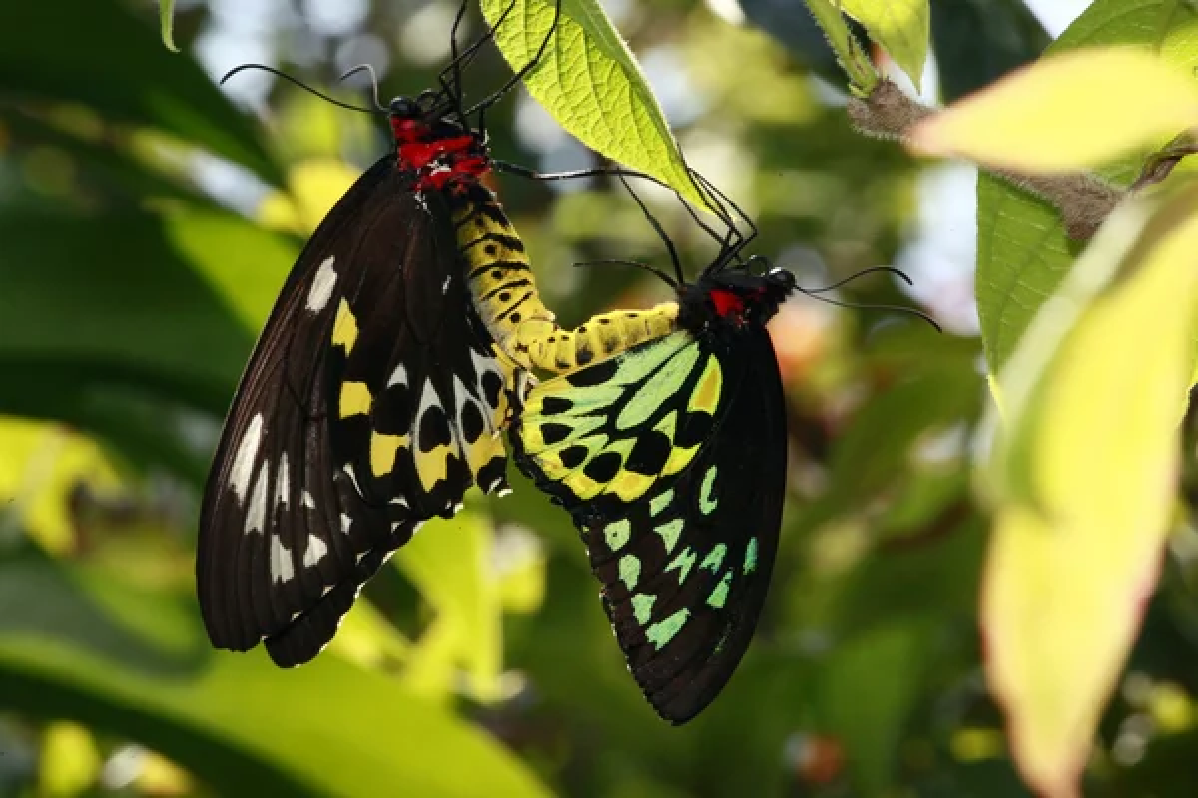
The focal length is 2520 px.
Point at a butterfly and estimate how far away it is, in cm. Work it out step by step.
Pixel: (364, 390)
Opposite edges: (250, 647), (538, 54)
Size in the image = √((538 - 250)² + (647 - 54)²) = 659 px
Real size ≈ 11.5 cm
Distance = focal length · real size / size in the image = 2520 · 11.5 / 659 = 44.0 cm
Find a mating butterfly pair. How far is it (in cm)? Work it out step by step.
Pixel: (442, 401)
Opposite edges: (250, 372), (783, 491)
Size in the image = √((783 - 250)² + (491 - 372)²) = 546 px
Real size ≈ 9.5 cm
Distance = focal length · real size / size in the image = 2520 · 9.5 / 546 = 43.8 cm
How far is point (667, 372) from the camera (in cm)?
45.9
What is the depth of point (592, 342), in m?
0.431
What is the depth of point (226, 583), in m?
0.419
